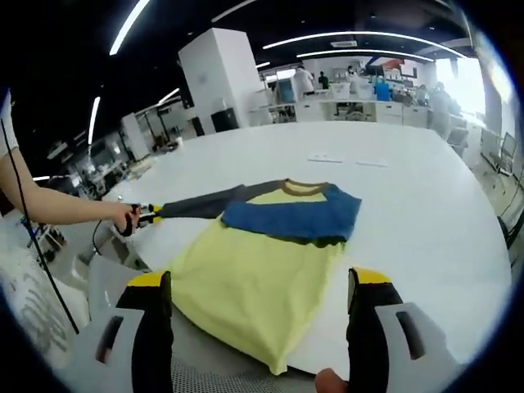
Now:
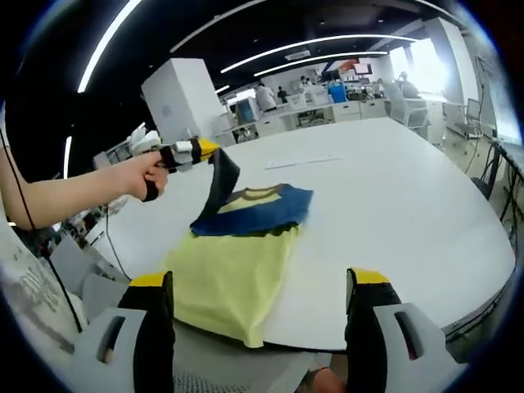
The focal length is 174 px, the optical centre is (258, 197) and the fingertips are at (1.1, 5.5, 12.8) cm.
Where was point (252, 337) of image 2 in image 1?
[280, 366]
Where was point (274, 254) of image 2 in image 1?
[315, 270]
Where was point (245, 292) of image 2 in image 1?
[277, 310]
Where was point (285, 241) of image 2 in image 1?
[329, 258]
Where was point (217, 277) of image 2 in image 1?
[245, 284]
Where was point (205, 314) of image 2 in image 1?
[228, 327]
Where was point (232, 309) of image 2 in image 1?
[261, 328]
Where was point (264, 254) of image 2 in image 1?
[304, 267]
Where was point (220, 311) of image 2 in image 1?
[247, 329]
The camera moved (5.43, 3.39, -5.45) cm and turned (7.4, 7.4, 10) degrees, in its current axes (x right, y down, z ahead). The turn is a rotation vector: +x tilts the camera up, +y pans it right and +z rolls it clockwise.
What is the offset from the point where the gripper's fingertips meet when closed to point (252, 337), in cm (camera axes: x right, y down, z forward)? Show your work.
In image 1: (280, 366)
Lens distortion: too large to triangulate
Depth by eye ≈ 17.1 cm
Right of the camera ≈ -0.8 cm
Down from the camera ≈ 18.3 cm
From the fingertips = (right, down, depth) - fingertips = (-0.8, 18.3, 17.1) - (1.1, 5.5, 12.8) = (-1.9, 12.8, 4.3) cm
Between the fingers? no
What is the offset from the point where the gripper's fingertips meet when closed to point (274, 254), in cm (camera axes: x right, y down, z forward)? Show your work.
In image 1: (315, 270)
Lens distortion: too large to triangulate
Depth by eye ≈ 30.7 cm
Right of the camera ≈ 3.0 cm
Down from the camera ≈ 10.5 cm
From the fingertips = (right, down, depth) - fingertips = (3.0, 10.5, 30.7) - (1.1, 5.5, 12.8) = (1.9, 5.0, 17.9) cm
Between the fingers? no
